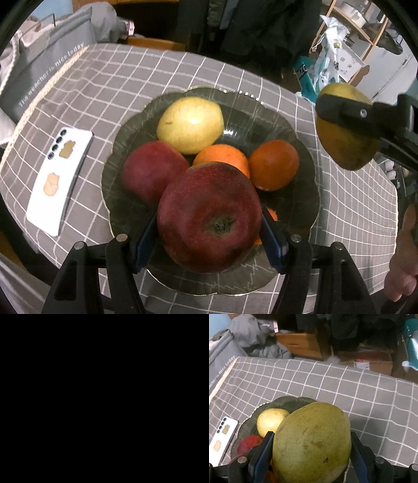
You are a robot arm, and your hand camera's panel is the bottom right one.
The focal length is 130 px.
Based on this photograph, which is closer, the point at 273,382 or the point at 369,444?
the point at 369,444

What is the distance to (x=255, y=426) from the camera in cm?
27.0

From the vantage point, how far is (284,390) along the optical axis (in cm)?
33.2

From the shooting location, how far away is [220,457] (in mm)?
262

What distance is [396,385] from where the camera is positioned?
0.233m

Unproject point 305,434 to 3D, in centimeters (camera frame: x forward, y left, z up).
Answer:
(8.8, 0.6, -2.5)

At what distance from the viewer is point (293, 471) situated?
8.1 centimetres

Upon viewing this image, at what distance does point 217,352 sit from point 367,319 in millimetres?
618

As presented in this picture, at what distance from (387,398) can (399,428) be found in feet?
0.212

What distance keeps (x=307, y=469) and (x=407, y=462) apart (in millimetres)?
194

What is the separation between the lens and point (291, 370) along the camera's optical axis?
0.344m

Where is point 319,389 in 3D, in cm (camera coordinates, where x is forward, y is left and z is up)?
(29.6, -1.3, 2.1)

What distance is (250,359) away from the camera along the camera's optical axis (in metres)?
0.420

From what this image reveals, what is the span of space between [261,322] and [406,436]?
93.9 centimetres

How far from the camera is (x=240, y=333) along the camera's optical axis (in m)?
0.593

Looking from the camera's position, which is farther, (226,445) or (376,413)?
(226,445)

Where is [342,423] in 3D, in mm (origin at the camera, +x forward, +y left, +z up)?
(98, -22, -19)

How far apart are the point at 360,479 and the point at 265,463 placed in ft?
0.219

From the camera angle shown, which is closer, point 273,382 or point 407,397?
point 407,397

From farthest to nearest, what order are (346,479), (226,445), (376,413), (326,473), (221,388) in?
(221,388) > (226,445) > (376,413) > (346,479) > (326,473)

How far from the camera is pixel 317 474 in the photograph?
0.082m

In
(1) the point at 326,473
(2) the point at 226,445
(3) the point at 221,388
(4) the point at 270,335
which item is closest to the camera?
(1) the point at 326,473

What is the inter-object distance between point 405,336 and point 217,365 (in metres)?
0.739
